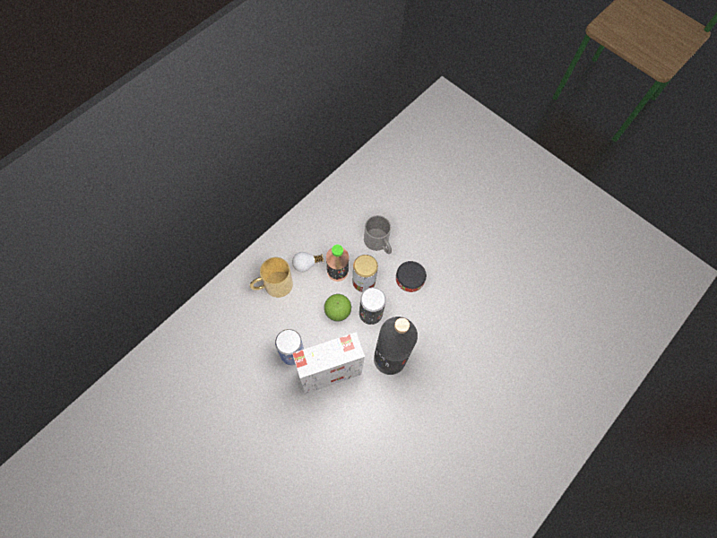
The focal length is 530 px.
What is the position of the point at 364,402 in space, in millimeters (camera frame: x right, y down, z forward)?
(15, 346, 1389)

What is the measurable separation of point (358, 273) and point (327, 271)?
0.420ft

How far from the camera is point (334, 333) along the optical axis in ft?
4.787

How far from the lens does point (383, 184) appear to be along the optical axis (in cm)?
164.8

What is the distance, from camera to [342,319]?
4.709 feet

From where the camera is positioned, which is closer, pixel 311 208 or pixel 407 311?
pixel 407 311

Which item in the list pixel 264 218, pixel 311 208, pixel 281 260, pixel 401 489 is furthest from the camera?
pixel 264 218

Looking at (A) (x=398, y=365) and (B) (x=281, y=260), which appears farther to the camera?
(B) (x=281, y=260)

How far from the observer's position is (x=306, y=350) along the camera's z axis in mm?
1229

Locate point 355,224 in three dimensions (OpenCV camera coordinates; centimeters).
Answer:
(-0.9, -13.2, 159.1)

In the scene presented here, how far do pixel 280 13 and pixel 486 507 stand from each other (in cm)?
130.3

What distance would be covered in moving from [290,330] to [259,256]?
30.4 centimetres

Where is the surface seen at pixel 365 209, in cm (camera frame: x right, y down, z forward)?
(2.0, -18.0, 161.2)

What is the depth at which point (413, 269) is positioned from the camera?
4.928 ft

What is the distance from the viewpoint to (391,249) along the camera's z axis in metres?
1.499

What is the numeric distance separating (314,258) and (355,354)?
0.371m

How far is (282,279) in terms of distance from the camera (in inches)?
59.49

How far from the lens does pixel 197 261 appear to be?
5.905 ft

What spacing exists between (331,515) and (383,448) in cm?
19.8

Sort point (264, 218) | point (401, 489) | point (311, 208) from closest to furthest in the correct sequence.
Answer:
1. point (401, 489)
2. point (311, 208)
3. point (264, 218)

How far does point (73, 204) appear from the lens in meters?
1.197

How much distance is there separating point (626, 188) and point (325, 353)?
6.845ft

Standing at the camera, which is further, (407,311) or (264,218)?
(264,218)
